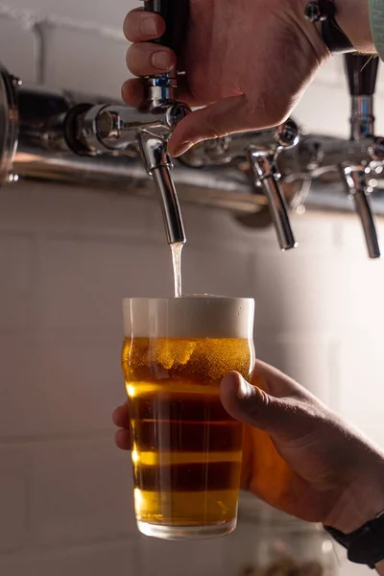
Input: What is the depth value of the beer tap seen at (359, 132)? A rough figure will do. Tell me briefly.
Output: Roughly 40 in from the viewpoint.
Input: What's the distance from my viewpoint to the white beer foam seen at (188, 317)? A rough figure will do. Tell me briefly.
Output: Roughly 33 in.
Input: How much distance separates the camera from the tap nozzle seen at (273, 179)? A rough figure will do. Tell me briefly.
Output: Estimated at 38 in.
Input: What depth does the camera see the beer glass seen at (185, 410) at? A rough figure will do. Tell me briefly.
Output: Approximately 34 in.
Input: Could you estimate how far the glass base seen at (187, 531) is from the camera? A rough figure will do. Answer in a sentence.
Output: That's 34 in.
